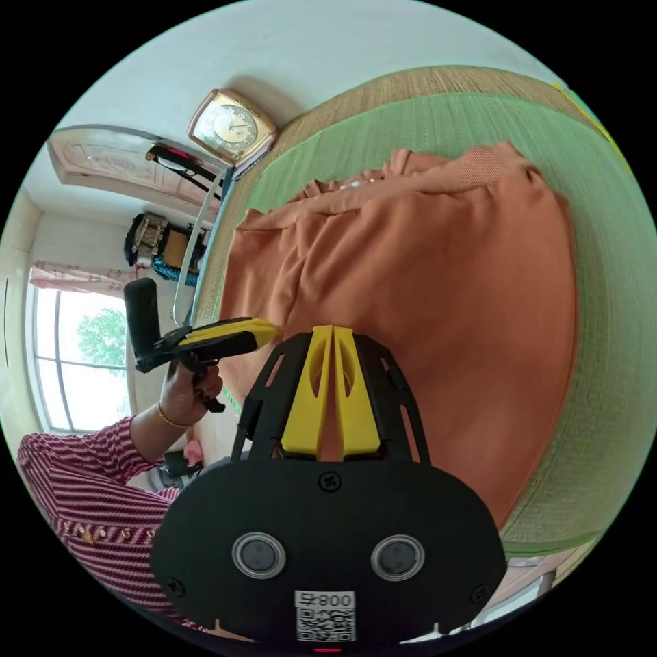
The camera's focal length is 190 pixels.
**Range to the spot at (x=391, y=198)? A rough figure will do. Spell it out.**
nineteen centimetres

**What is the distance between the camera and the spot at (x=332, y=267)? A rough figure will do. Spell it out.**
twenty-two centimetres

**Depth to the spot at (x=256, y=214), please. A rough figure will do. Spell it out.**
thirty-seven centimetres

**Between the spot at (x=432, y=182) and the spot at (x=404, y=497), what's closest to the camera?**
the spot at (x=404, y=497)

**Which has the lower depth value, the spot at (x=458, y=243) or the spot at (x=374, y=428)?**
the spot at (x=374, y=428)

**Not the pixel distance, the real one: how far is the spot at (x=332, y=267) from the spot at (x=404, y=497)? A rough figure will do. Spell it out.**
twenty-two centimetres

